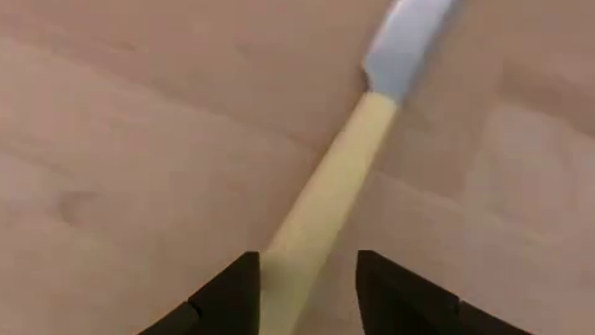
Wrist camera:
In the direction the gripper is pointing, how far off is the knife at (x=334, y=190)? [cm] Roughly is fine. 1
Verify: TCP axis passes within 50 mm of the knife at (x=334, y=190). yes
